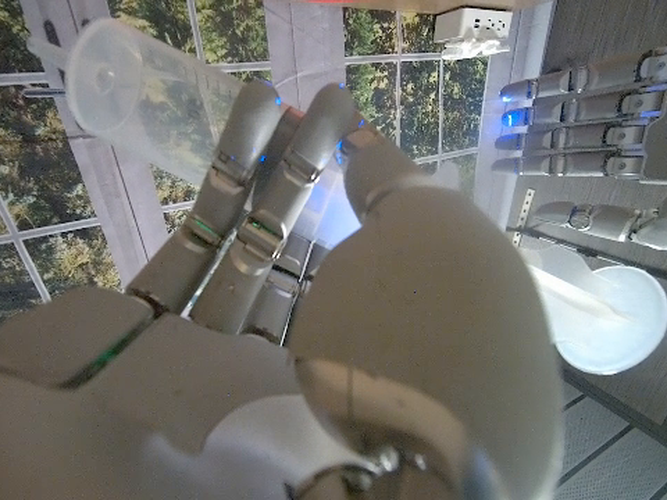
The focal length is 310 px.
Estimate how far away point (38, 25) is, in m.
0.410
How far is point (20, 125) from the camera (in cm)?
43.9
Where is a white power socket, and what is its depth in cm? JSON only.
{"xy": [468, 22], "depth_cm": 58.4}
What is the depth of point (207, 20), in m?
0.480
